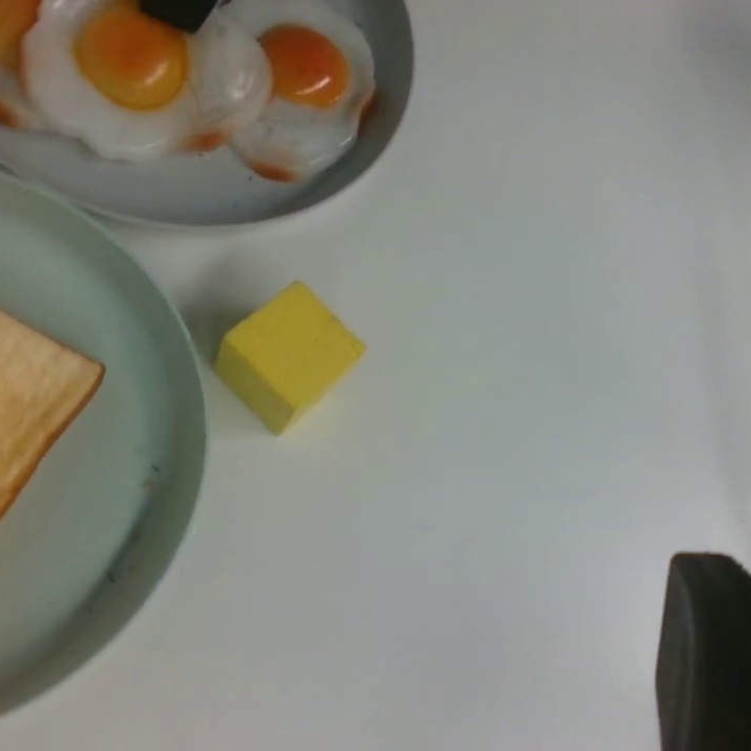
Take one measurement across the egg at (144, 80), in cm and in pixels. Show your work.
Actual size ≈ 9.0 cm
Edges: (26, 80), (271, 80)
Size in pixels = 271 − 26 = 245 px
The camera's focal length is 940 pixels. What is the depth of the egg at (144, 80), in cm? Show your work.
Distance from the camera = focal length × actual size / size in pixels = 940 × 9.0 / 245 = 34.5 cm
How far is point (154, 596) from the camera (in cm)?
31.3
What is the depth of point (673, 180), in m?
0.451
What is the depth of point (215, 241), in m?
0.363
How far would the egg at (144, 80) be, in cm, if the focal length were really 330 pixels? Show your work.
Distance from the camera = focal length × actual size / size in pixels = 330 × 9.0 / 245 = 12.1 cm
